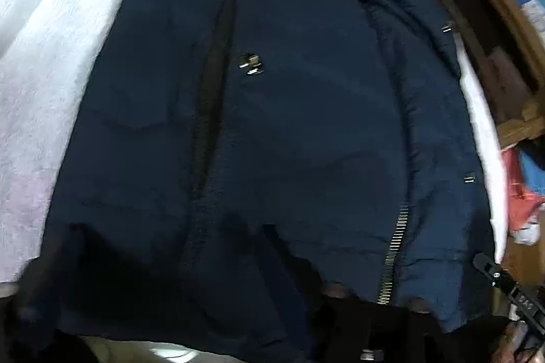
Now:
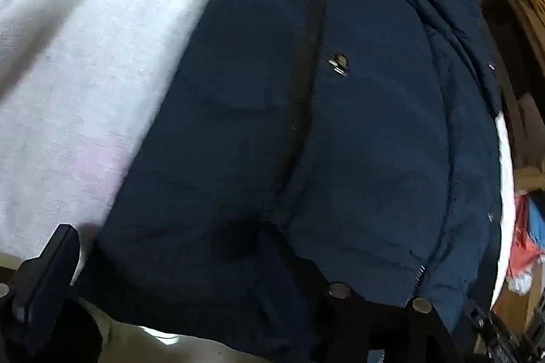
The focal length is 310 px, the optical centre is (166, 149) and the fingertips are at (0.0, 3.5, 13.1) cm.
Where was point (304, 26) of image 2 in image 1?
[210, 34]
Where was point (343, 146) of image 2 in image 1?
[260, 142]
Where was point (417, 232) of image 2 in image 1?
[373, 212]
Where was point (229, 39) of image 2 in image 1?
[131, 64]
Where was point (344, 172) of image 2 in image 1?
[264, 167]
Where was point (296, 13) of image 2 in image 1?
[203, 24]
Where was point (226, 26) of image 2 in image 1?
[127, 53]
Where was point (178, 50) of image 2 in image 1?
[84, 84]
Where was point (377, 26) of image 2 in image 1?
[297, 15]
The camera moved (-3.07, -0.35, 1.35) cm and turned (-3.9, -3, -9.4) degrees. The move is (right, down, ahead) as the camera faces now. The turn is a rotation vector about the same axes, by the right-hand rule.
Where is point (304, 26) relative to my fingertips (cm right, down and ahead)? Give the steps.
Match in image 1: (210, 34)
Lens distortion: too large to triangulate
Depth by eye: about 15.4 cm
Right of the camera: about 7.9 cm
Down from the camera: about -7.0 cm
Offset = (right, down, depth) - fingertips = (7.9, -7.0, 15.4) - (0.0, 3.5, 13.1) = (7.9, -10.5, 2.3) cm
Between the fingers? no
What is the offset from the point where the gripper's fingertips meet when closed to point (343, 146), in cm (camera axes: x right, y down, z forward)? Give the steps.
Match in image 1: (260, 142)
Lens distortion: too large to triangulate
Depth by eye: about 14.0 cm
Right of the camera: about 9.0 cm
Down from the camera: about -0.1 cm
Offset = (right, down, depth) - fingertips = (9.0, -0.1, 14.0) - (0.0, 3.5, 13.1) = (9.0, -3.6, 0.9) cm
Between the fingers? no
